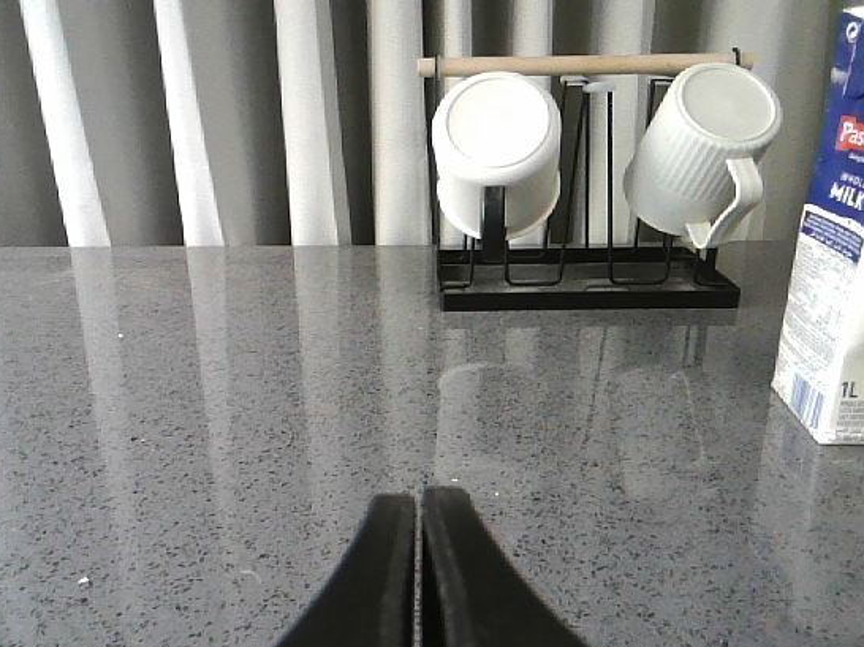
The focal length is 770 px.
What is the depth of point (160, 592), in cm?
29.1
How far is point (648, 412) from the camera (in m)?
0.422
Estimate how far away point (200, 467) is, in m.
0.372
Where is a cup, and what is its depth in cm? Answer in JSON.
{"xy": [692, 181], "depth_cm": 52.6}
